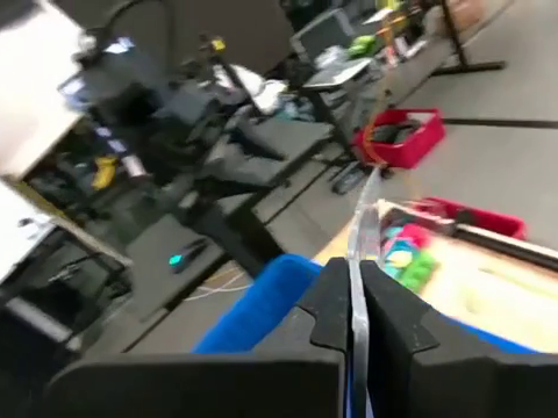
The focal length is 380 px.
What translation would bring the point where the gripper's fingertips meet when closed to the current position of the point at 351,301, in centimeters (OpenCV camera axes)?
(-0.6, 0.1, -2.7)

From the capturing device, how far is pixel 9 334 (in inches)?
108.97

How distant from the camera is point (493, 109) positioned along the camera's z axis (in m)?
2.451

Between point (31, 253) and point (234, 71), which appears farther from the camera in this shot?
point (31, 253)

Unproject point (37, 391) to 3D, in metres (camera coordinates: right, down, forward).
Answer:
(-1.610, 1.231, 2.674)

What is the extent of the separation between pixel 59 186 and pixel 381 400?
12.010 feet

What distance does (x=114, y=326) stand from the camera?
10.701 feet

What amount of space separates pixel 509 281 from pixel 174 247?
996 millimetres

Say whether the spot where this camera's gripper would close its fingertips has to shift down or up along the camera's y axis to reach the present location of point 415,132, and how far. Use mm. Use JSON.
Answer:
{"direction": "up", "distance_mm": 530}

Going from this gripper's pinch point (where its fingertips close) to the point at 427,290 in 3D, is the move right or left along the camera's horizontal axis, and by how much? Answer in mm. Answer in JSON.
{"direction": "right", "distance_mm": 286}

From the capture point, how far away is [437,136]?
2.513m

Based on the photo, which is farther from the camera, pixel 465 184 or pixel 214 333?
pixel 465 184

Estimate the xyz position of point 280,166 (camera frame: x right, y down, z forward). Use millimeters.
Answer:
(9, -127, 1134)

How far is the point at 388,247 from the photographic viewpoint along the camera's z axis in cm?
84.5

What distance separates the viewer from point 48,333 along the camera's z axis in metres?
3.003

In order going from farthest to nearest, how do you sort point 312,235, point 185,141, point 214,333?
point 312,235
point 214,333
point 185,141

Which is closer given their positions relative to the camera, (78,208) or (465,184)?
(465,184)

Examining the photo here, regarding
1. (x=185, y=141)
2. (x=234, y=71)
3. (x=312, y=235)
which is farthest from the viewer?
(x=312, y=235)

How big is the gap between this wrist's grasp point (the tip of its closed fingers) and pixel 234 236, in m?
0.646

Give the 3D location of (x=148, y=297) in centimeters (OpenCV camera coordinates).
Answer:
(-37.6, 25.9, 113.1)

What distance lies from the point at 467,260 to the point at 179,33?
3043 mm

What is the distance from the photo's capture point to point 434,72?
3454mm

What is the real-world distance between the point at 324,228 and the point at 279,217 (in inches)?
23.40

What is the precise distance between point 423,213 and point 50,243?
3.162m

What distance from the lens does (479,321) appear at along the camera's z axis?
637 millimetres

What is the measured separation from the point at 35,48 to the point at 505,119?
130.92 inches

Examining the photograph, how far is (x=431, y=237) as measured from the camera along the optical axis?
2.766 feet
